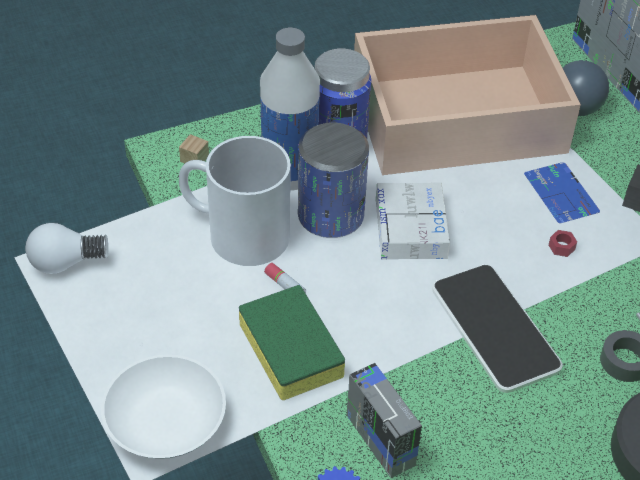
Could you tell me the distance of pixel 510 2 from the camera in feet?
9.403

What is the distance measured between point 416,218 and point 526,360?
20.3 centimetres

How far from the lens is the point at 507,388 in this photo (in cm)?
117.1

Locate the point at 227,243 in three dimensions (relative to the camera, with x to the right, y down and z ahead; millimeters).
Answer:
(-98, 4, 1262)

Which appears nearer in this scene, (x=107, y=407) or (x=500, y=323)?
(x=107, y=407)

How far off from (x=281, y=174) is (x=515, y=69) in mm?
399

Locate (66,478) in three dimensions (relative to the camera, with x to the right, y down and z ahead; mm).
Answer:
(-417, 392, 1968)

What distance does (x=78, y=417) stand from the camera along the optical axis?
2048 millimetres

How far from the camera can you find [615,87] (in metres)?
1.492

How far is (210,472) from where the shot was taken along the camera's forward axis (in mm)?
1981

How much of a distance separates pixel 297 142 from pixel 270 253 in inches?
5.01

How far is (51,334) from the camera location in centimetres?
216.6

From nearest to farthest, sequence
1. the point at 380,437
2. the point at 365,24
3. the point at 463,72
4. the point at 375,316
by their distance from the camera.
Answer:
1. the point at 380,437
2. the point at 375,316
3. the point at 463,72
4. the point at 365,24

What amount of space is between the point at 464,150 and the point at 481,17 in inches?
60.13

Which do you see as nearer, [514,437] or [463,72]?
[514,437]

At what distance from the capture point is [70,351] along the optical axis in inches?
47.19

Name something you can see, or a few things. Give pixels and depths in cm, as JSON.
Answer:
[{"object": "can", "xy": [332, 179], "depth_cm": 123.7}, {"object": "sponge", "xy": [291, 342], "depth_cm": 117.5}]

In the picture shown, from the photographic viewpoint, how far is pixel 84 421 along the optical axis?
6.702ft
